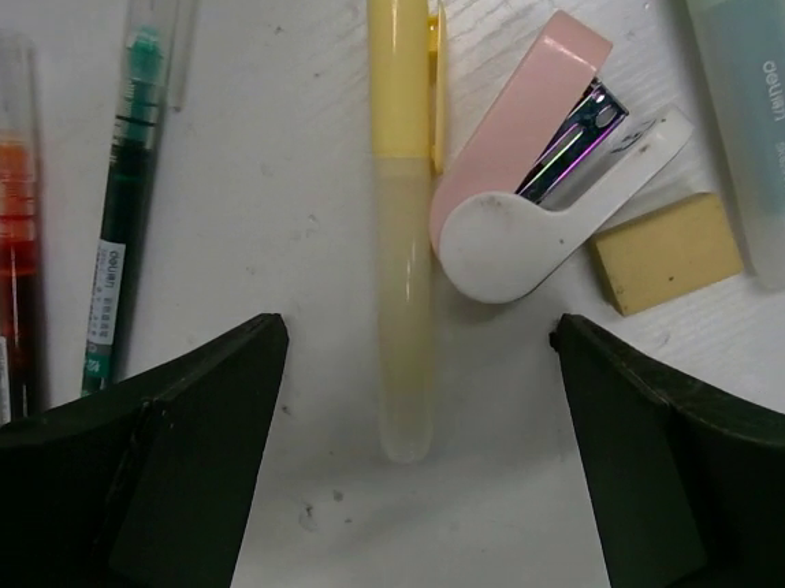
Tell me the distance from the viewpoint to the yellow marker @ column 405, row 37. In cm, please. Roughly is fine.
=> 12 centimeters
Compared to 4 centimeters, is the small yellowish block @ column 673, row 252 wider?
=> No
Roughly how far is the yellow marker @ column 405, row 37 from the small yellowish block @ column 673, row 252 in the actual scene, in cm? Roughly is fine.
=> 8 centimeters
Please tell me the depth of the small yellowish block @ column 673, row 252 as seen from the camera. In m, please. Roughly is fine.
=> 0.13 meters
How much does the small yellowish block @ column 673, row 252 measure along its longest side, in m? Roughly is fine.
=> 0.03 meters
